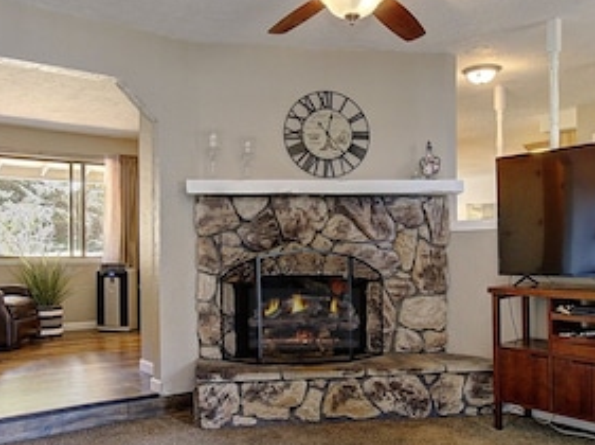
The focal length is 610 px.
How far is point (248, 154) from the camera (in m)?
4.54
